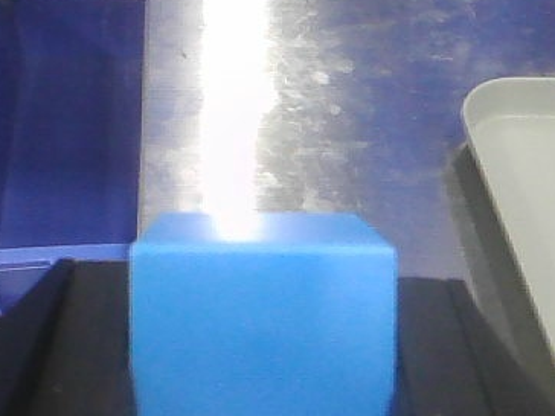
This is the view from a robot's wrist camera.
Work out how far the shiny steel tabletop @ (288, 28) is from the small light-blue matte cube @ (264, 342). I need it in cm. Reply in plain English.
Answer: Estimated: 33.2 centimeters.
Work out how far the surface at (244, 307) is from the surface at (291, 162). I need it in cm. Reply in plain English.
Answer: Estimated: 24.6 centimeters.
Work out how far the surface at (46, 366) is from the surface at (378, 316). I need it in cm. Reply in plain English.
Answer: Estimated: 4.1 centimeters.
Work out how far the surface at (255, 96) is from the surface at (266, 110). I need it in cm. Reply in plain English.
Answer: Estimated: 1.1 centimeters.
